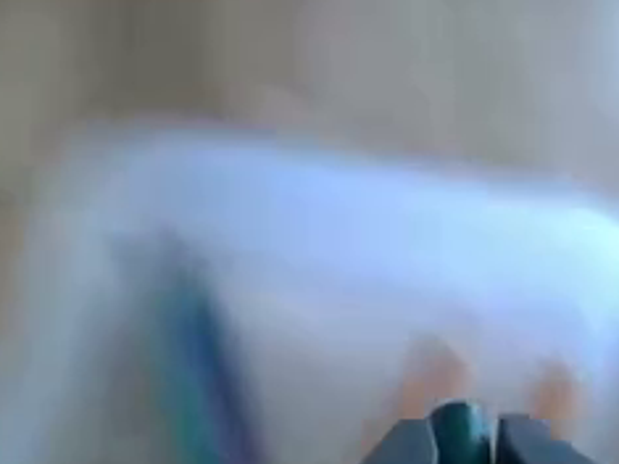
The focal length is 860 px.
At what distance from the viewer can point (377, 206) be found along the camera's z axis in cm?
24.7

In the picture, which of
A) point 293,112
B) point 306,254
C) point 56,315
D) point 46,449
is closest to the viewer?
point 46,449

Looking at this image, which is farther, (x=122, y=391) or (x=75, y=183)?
(x=75, y=183)

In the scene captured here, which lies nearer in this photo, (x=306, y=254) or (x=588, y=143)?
(x=306, y=254)

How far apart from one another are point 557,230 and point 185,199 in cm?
10.9

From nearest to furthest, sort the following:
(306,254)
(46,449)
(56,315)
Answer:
(46,449)
(56,315)
(306,254)

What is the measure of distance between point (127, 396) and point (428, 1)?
0.660 ft

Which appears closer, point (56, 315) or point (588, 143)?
point (56, 315)

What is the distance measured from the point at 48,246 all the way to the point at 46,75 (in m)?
0.066

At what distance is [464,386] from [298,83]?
0.390 ft

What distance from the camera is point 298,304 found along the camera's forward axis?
0.706ft

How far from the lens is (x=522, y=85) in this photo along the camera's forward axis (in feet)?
0.987

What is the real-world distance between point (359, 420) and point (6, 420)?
0.250 feet

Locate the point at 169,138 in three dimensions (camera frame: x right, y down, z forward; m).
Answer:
(-0.039, -0.026, 0.250)

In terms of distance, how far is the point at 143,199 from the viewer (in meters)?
0.232

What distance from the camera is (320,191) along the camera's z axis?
0.810 ft

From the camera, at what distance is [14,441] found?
0.179m

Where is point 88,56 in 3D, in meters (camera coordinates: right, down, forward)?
(-0.066, -0.052, 0.268)

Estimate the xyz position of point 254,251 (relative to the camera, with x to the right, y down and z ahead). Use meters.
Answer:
(-0.014, 0.005, 0.225)

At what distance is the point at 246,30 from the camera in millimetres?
292

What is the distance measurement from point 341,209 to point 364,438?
7.4 centimetres

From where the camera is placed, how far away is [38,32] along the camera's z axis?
271 millimetres

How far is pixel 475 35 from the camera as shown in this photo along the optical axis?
0.317 metres
